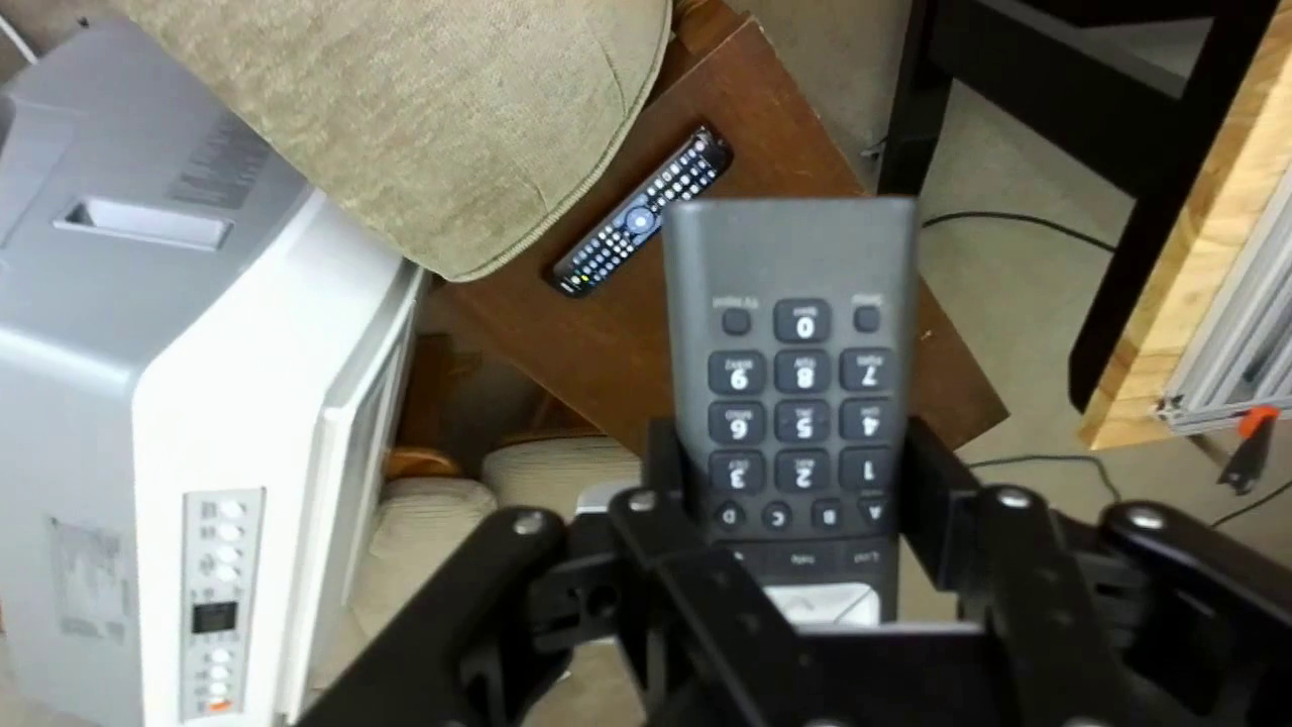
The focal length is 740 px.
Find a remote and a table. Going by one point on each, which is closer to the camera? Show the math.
Remote: at (798, 263), depth ≈ 14.2 cm
Table: at (788, 131), depth ≈ 67.8 cm
Depths: 14.2 < 67.8
Closer: remote
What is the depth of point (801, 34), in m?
1.168
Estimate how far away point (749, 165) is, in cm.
69.0
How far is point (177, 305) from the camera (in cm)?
51.4
